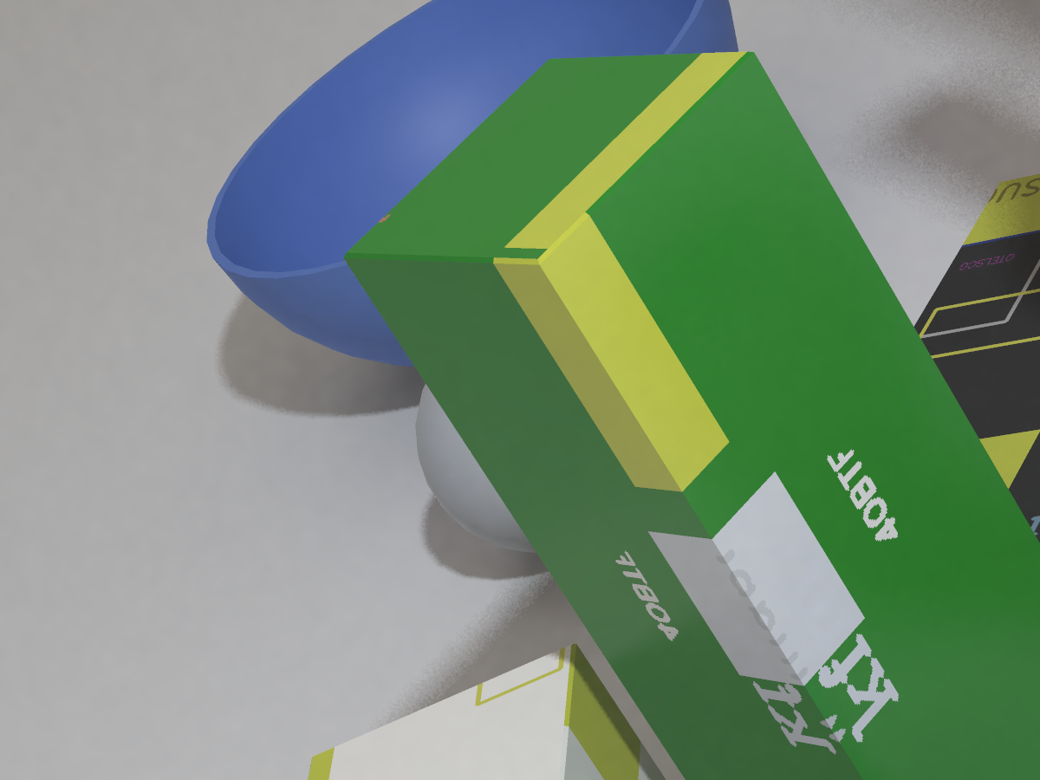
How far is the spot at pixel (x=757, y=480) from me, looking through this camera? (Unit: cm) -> 76.5
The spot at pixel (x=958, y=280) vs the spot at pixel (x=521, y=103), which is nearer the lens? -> spot at pixel (x=521, y=103)
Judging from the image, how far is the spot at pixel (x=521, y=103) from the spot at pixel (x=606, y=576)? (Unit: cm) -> 10.1
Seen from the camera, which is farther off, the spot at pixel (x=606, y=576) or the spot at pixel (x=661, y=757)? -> spot at pixel (x=661, y=757)
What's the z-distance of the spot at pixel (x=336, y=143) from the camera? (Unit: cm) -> 125.4
